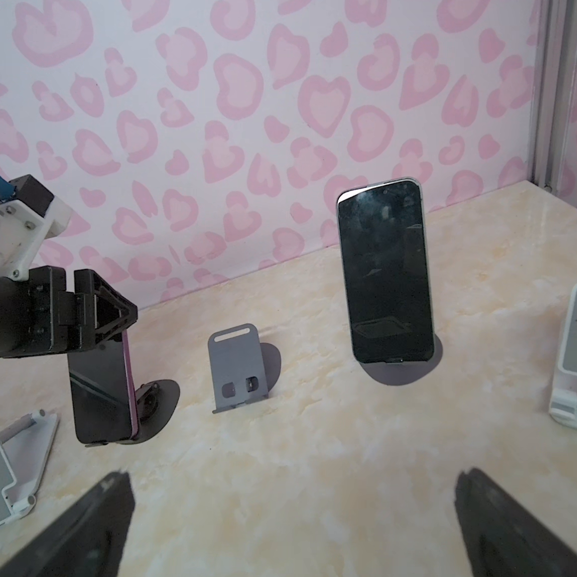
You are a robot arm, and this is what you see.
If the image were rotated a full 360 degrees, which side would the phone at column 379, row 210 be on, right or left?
right
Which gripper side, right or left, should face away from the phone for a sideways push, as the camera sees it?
left
